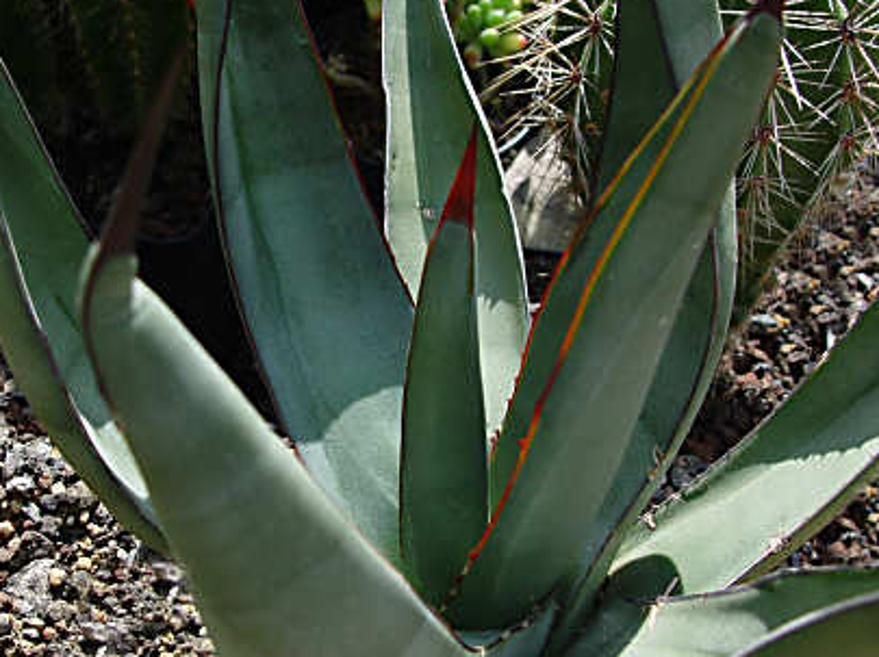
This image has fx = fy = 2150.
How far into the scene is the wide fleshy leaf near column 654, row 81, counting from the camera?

Roughly 67.9 centimetres.

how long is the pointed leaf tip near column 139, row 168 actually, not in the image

Roughly 5.1 centimetres.

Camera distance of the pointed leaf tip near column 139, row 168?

Roughly 48.8 centimetres.

